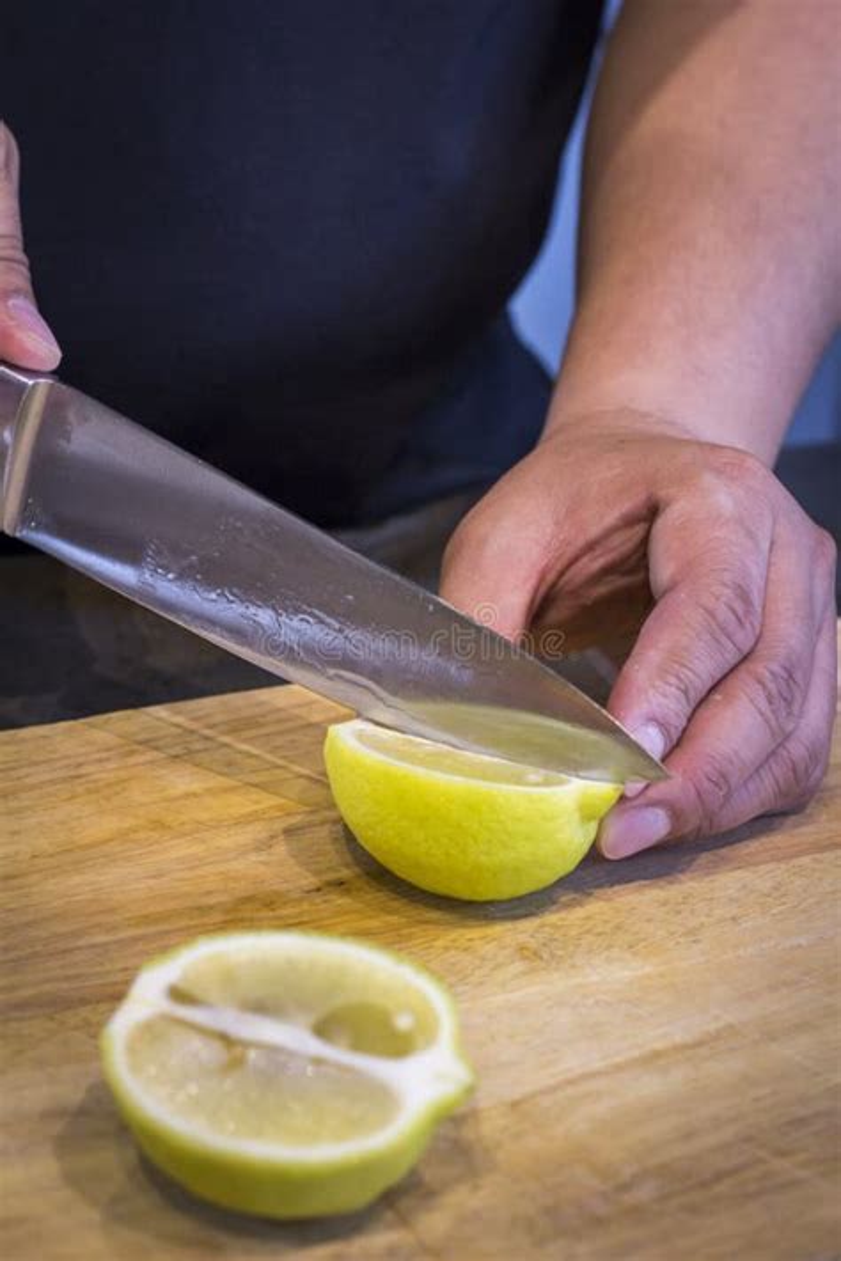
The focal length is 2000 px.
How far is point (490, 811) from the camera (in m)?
0.486
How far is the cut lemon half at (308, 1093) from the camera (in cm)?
40.1
